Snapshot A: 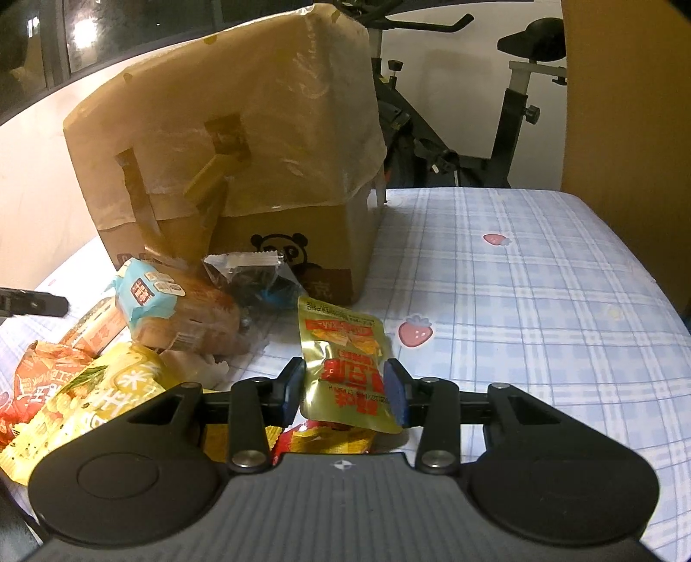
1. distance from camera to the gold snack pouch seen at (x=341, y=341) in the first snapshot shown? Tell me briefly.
The depth is 15.7 cm.
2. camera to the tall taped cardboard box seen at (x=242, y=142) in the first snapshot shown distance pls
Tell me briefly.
About 19.1 cm from the camera.
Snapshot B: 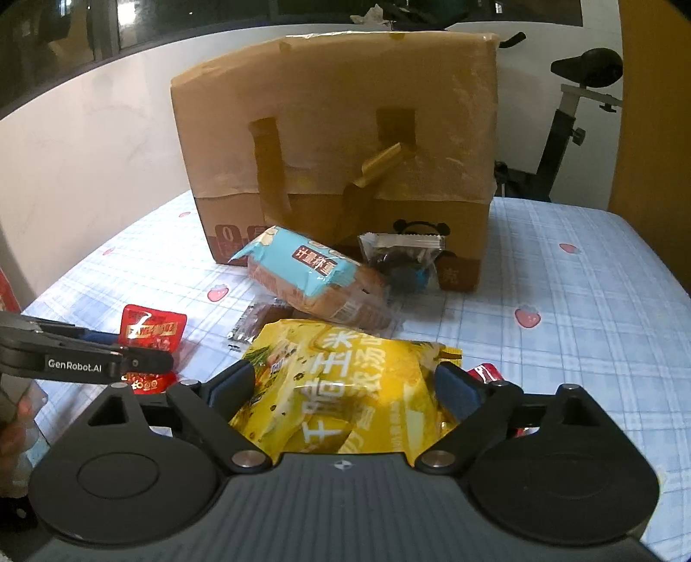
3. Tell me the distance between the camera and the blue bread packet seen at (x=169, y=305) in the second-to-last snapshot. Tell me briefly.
17.4 cm.
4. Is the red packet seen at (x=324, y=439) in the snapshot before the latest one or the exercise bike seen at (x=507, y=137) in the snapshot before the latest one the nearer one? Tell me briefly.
Looks like the red packet.
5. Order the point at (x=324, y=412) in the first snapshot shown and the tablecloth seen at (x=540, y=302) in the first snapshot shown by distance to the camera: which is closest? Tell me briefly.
The point at (x=324, y=412) in the first snapshot shown.
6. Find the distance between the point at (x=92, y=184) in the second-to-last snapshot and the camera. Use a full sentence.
The camera is 24.5 cm from the point at (x=92, y=184) in the second-to-last snapshot.
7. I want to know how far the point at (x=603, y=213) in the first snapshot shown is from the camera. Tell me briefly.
Approximately 38.5 cm.
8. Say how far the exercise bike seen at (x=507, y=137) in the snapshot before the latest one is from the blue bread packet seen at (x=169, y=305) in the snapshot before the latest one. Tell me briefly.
My estimate is 95.9 cm.
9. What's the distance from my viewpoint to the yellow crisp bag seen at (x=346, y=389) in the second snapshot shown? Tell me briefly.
It's roughly 11.6 cm from the lens.
